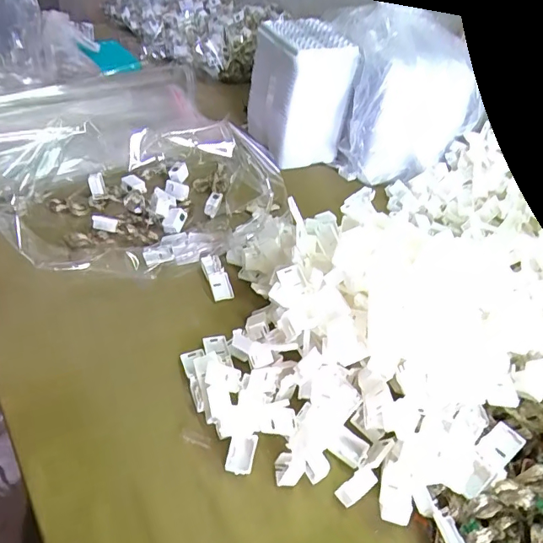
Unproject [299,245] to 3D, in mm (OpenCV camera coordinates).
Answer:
(24, -22, 405)

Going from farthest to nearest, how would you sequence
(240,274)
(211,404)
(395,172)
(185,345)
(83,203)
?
(395,172) > (83,203) > (240,274) > (185,345) > (211,404)

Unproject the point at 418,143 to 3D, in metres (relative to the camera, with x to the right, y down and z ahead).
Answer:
(0.196, -0.171, 0.638)

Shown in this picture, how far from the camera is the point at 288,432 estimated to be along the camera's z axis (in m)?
0.328

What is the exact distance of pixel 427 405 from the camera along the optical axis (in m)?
0.343

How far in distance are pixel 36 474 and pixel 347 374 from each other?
22.5 cm

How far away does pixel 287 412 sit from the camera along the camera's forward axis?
1.120 ft

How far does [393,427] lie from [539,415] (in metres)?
0.118

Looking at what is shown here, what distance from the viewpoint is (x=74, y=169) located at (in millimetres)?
575

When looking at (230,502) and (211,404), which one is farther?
(211,404)

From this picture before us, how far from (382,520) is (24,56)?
77.9cm

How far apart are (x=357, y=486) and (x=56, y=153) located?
19.88 inches

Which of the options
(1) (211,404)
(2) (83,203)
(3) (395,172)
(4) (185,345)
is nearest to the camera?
(1) (211,404)

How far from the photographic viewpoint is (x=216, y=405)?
1.129 ft

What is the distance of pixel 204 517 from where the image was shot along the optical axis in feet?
0.982

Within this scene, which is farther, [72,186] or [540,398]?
[72,186]

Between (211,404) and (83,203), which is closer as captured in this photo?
(211,404)

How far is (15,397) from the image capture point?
342 millimetres

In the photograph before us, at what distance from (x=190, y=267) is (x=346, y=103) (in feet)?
1.081

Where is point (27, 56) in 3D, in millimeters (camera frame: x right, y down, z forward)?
(-369, -324, 722)

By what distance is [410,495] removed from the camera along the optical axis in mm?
307

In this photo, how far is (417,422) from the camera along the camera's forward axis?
33.7 centimetres

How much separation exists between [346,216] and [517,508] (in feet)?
0.819
